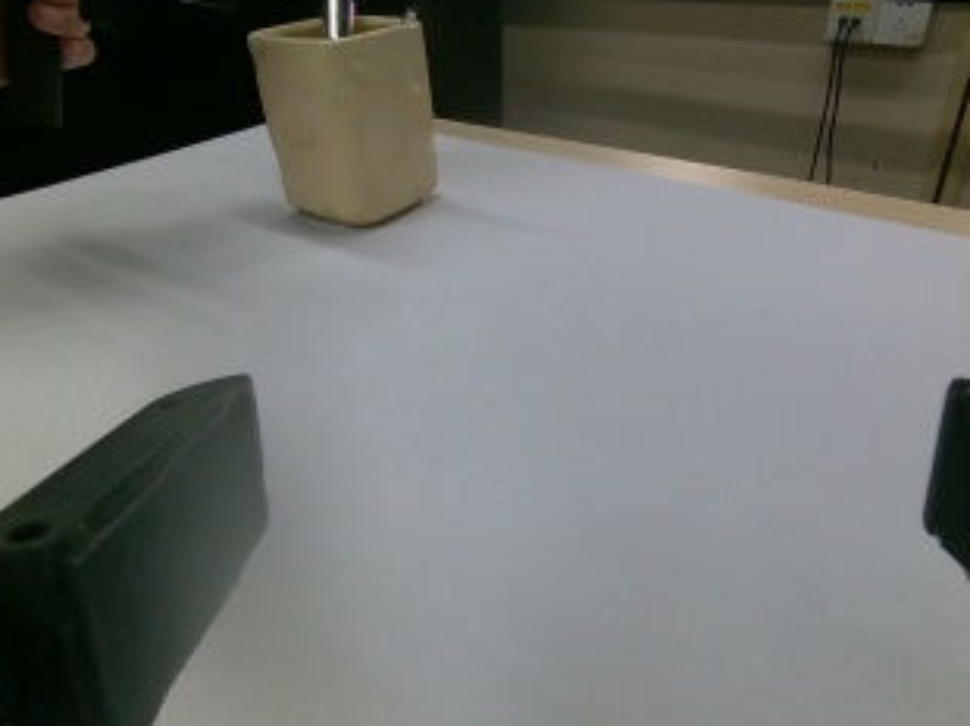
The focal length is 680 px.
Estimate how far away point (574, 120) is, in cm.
168.1
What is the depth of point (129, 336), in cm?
32.2
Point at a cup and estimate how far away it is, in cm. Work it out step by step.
Pixel: (345, 86)
Opposite edges: (335, 38), (362, 224)
Size in the image = √((362 - 335)² + (224 - 38)²) = 188 px
Physical size ≈ 10.3 cm
Distance = focal length × physical size / size in the image = 680 × 10.3 / 188 = 37.3 cm
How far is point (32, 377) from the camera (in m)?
0.297
